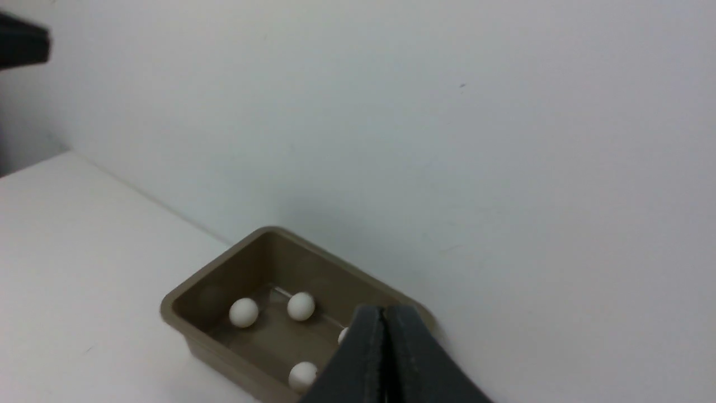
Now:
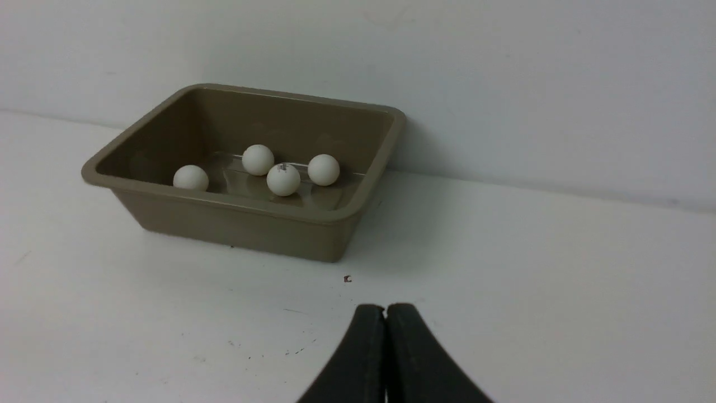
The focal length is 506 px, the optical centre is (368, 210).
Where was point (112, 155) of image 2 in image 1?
[187, 292]
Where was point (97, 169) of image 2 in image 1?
[173, 306]
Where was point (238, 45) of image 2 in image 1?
[315, 214]
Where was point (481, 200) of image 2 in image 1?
out of view
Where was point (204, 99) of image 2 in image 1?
[275, 240]
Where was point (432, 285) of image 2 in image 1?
out of view
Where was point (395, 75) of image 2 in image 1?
[437, 286]
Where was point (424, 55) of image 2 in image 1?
[465, 284]
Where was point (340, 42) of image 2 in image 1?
[400, 247]
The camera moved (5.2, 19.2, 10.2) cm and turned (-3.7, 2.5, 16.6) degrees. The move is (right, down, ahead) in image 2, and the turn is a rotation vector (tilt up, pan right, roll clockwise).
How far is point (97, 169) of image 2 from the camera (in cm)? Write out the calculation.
Same point in image 1: (173, 306)
Lens distortion: small
Without the rotation = (173, 306) rotated by (3.7, -2.5, -16.6) degrees = (182, 329)
Shift in y = 329 - 169 = 160 px
Pixels from centre = 329 - 210 = 119 px
Depth = (focal length × move down - pixels from centre × move ahead) / shift = (506 × 19.2 - 119 × 10.2) / 160 = (9715.2 - 1213.8) / 160 = 8501.4 / 160 = 53.1 cm
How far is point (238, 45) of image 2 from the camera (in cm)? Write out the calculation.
Same point in image 1: (315, 214)
Lens distortion: small
Without the rotation = (315, 214) rotated by (3.7, -2.5, -16.6) degrees = (291, 200)
Shift in y = 200 - 45 = 155 px
Pixels from centre = 200 - 210 = -10 px
Depth = (focal length × move down - pixels from centre × move ahead) / shift = (506 × 19.2 - (-10) × 10.2) / 155 = (9715.2 - (-102)) / 155 = 9817.2 / 155 = 63.3 cm
